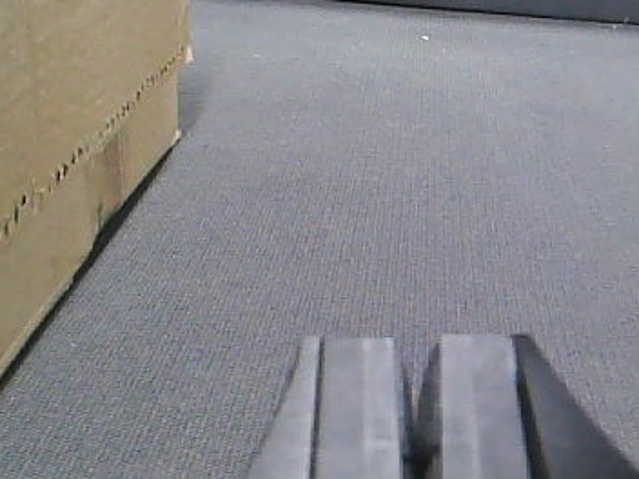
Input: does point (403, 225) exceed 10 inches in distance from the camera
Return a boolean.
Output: True
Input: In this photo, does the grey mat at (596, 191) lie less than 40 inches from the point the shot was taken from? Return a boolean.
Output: True
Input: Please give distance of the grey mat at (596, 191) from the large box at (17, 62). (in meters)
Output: 0.337 meters.
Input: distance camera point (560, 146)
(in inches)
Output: 23.0 inches.
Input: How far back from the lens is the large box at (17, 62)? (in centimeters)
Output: 32.1 centimeters.
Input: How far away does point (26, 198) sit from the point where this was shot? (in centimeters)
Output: 34.5 centimeters.
